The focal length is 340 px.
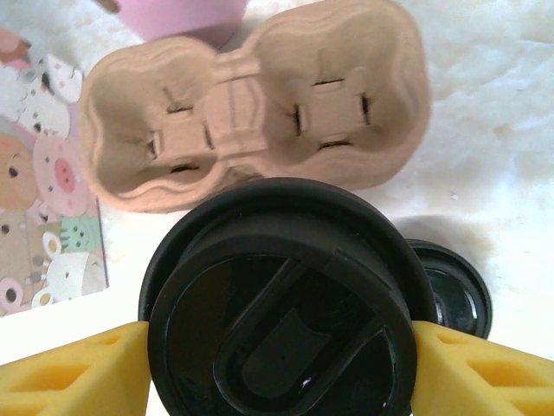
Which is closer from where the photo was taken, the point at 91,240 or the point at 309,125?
the point at 309,125

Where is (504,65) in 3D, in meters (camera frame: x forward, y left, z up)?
(0.248, -0.167, 0.107)

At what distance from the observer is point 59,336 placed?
313 mm

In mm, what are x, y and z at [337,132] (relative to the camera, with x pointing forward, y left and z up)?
(224, -39, 52)

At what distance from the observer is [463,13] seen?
0.255m

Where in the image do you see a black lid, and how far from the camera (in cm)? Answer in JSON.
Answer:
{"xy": [277, 295], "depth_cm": 8.4}

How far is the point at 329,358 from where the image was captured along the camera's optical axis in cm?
8.7

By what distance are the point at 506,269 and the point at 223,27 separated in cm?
28.6

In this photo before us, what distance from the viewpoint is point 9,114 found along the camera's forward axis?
237mm

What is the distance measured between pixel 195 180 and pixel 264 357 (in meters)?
0.143

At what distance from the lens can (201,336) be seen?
90 millimetres

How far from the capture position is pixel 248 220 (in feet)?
0.295

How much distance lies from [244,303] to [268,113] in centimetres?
13.9

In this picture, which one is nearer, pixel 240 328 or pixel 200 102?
pixel 240 328

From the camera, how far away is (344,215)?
0.095 metres

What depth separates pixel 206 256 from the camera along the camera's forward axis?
82 millimetres

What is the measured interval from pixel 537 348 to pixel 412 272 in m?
0.215

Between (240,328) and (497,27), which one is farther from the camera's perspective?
(497,27)
